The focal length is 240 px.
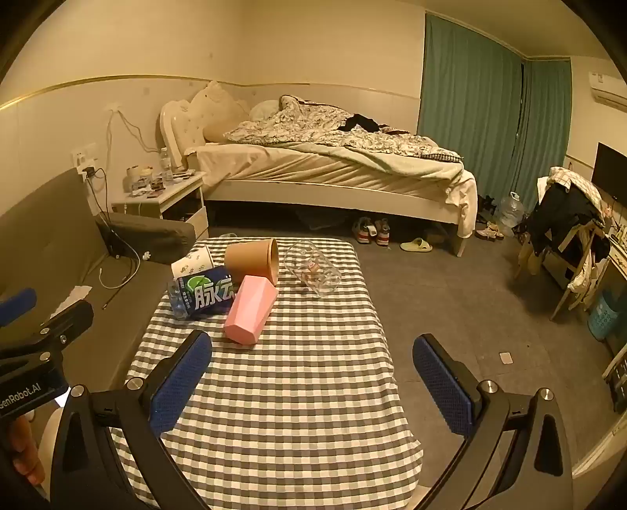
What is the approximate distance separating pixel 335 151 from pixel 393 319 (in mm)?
985

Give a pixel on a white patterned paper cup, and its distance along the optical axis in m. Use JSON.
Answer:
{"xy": [192, 264], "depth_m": 0.404}

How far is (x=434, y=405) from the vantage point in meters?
0.712

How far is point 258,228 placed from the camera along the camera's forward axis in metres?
1.722

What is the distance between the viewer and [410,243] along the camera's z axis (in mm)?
1597

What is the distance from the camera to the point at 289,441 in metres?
0.230

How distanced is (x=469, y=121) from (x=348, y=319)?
10.791 feet

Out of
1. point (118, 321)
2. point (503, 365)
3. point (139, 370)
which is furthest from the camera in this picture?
point (503, 365)

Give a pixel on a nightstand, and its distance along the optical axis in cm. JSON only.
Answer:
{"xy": [165, 200], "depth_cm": 100.0}

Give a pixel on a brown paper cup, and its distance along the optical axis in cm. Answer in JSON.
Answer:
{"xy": [253, 259], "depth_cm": 41.1}

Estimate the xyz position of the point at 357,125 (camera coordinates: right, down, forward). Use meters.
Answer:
(0.349, -1.090, 1.669)

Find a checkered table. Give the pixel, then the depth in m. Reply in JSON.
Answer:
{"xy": [282, 392], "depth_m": 0.286}

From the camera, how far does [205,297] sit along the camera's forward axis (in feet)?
1.171

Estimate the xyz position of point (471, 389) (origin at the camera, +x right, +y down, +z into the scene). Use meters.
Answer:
(0.054, 0.043, 0.062)

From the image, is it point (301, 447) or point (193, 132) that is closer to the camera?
point (301, 447)

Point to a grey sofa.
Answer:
(59, 251)

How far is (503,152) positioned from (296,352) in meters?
3.717

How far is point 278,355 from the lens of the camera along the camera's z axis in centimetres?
33.5

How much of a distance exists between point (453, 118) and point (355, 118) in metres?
1.624

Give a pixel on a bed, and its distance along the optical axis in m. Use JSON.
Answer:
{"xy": [333, 165], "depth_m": 1.332}

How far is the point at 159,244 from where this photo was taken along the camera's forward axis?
803mm

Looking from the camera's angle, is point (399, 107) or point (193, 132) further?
point (399, 107)

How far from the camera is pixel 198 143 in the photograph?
1.496 metres
